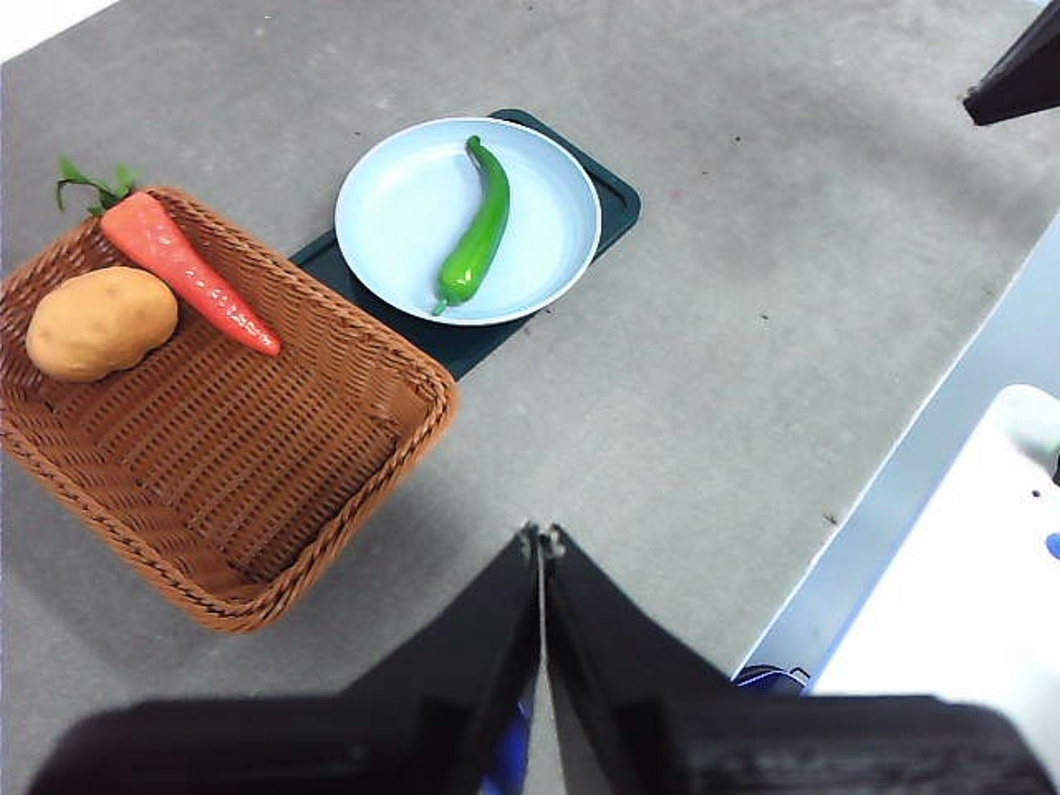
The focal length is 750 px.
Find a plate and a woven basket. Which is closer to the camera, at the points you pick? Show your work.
Plate: pixel (409, 197), depth ≈ 60.5 cm
Woven basket: pixel (226, 464), depth ≈ 48.6 cm
Comparison: 48.6 < 60.5
Closer to the camera: woven basket
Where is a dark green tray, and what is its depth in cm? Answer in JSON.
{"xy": [457, 346], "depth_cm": 54.2}
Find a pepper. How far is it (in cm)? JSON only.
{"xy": [461, 274], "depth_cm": 54.1}
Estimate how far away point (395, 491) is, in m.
0.491
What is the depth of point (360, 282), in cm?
56.5
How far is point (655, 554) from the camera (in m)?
0.481
